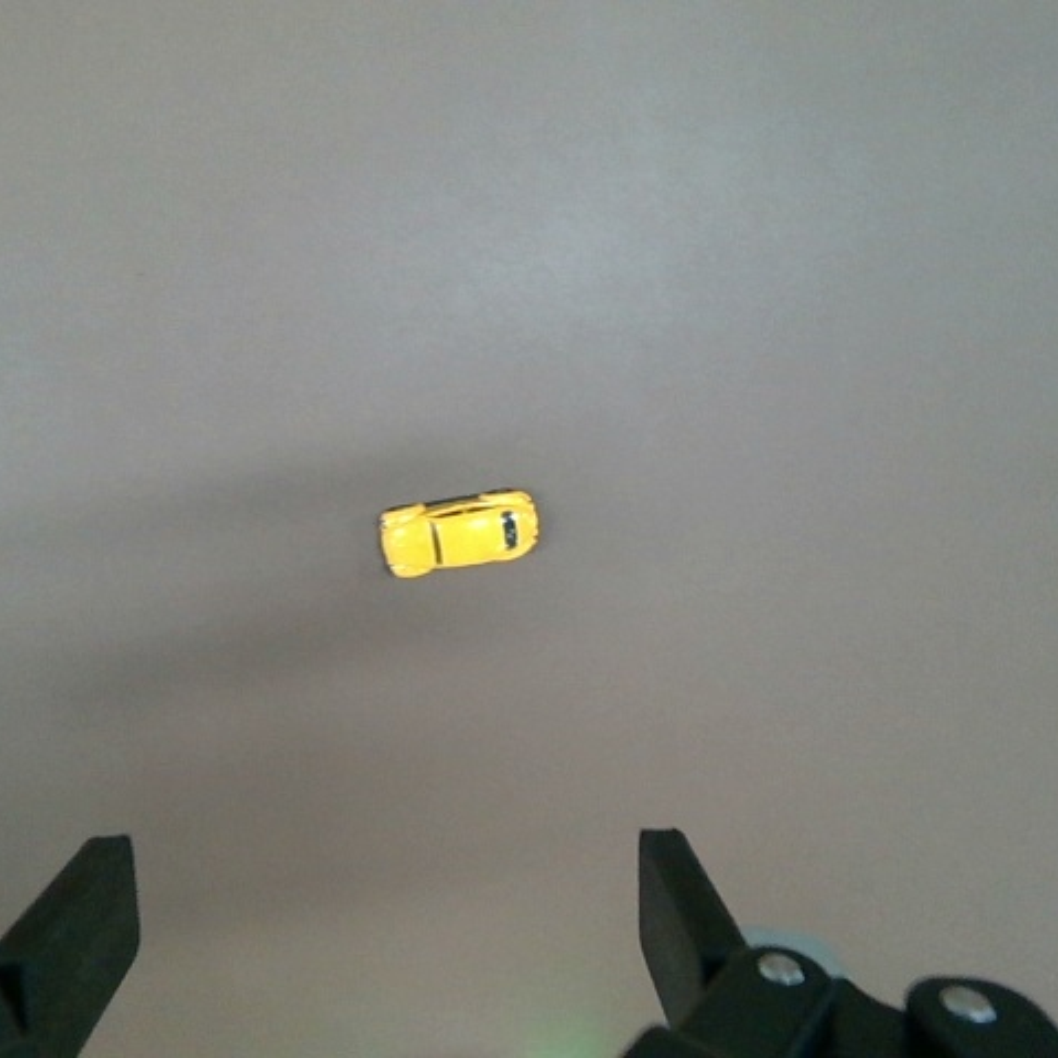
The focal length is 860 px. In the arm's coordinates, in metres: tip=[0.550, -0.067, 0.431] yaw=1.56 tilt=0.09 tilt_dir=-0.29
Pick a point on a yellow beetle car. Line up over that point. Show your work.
Yellow beetle car: pixel (490, 527)
Spot straight below the gripper: (441, 491)
Offset right in the image ~ 0.033 m
Offset up in the image ~ -0.021 m
Image right, in the arm's axes = (cos(yaw), sin(yaw)) = (cos(1.56), sin(1.56)) = (0.011, 1.000)
Image up, in the arm's axes = (-sin(yaw), cos(yaw)) = (-1.000, 0.011)
Move = offset right * image right + offset up * image up = 0.033 * (0.011, 1.000) + (-0.021) * (-1.000, 0.011) = (0.021, 0.033) m
Target = tip + move = (0.550, -0.067) + (0.021, 0.033) = (0.571, -0.034) m
Length of the move = sqrt(0.021**2 + 0.033**2) = 0.039 m
Lined up to begin with (within 0.02 m)? 0.039 >= 0.02, so no
